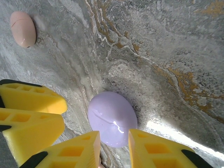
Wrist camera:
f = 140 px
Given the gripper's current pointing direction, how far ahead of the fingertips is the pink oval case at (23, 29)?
5.1 in
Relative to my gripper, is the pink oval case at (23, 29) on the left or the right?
left
